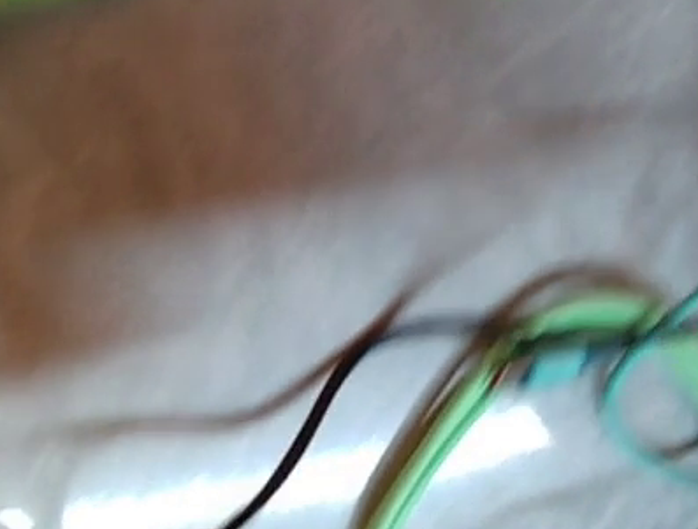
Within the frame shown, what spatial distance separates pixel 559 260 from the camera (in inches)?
6.15

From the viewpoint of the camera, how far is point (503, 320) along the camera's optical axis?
6.12 inches

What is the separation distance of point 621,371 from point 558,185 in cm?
4.8

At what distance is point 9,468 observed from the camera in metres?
0.131

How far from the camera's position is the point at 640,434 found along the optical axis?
0.177m

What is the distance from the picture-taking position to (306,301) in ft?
0.464

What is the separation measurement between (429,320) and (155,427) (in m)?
0.060

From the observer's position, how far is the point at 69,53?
118 millimetres

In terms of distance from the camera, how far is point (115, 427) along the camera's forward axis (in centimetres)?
13.6

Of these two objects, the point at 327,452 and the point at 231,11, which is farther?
the point at 327,452

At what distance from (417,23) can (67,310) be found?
84mm

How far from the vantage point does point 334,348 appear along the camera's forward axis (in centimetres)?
14.5

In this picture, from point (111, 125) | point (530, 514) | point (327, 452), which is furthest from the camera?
point (530, 514)

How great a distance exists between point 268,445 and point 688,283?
10.7 centimetres

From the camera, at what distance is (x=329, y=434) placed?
0.490 feet

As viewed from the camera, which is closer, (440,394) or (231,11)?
(231,11)

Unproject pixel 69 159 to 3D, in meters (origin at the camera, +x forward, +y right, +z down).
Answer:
(0.122, -0.050, -0.017)

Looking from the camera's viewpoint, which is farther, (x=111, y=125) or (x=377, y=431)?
(x=377, y=431)

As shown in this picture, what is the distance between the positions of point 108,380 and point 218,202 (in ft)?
0.131

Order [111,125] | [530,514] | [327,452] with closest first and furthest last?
[111,125], [327,452], [530,514]

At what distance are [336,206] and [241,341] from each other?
3.1 centimetres

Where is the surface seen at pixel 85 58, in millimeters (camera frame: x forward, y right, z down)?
(119, -47, -34)

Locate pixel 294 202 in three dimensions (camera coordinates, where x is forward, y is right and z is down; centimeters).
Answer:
(13.6, -1.0, -1.1)
